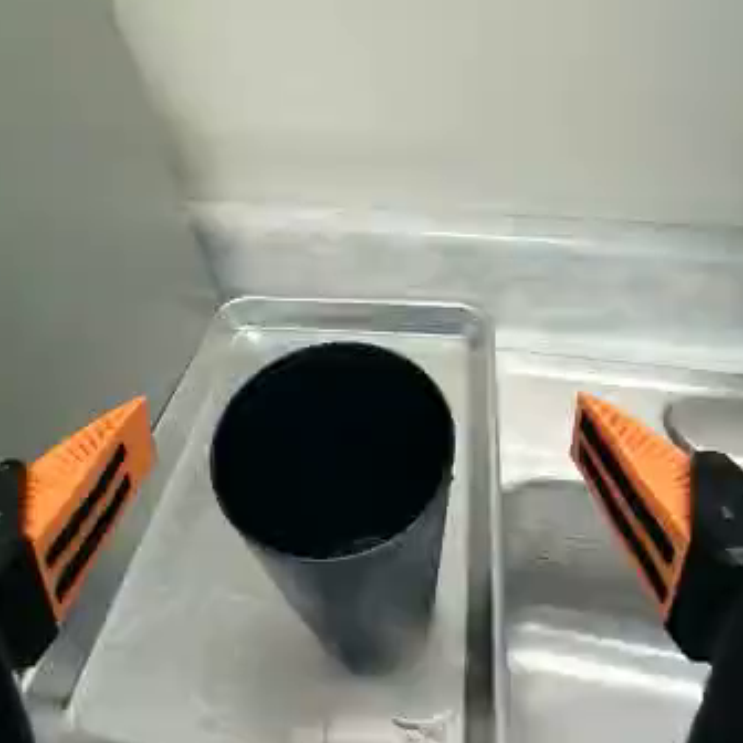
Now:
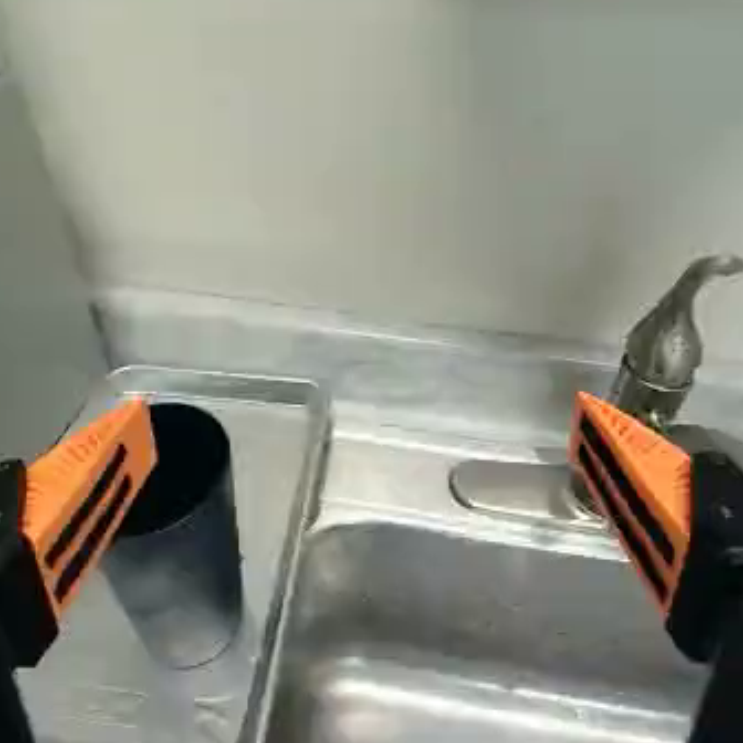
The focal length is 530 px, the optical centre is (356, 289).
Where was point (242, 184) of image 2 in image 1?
[376, 42]
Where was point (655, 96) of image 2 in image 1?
out of view
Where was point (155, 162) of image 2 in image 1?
[259, 24]
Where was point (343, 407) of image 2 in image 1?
[514, 335]
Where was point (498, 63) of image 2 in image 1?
out of view
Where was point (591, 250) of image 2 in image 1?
out of view
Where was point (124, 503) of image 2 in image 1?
on the gripper
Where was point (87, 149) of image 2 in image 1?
[170, 17]
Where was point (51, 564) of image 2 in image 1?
on the gripper
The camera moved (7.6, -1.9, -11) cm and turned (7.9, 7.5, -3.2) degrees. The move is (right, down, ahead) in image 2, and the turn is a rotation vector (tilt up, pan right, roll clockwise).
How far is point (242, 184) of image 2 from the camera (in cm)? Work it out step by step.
Match in image 1: (376, 42)
Lens distortion: small
Without the rotation = (376, 42) rotated by (-7.9, -7.5, 3.2) degrees = (318, 125)
Parallax in x = 318 - 242 = 76 px
Pixels from centre = 318 - 356 = -38 px
Depth = (focal length × move right - pixels from centre × move ahead) / parallax = (530 × 7.6 - (-38) × (-11)) / 76 = (4028 - 418) / 76 = 3610 / 76 = 47.5 cm
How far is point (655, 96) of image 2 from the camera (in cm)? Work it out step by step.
Match in image 1: out of view, so can't triangulate
Estimated depth ≈ 38.1 cm
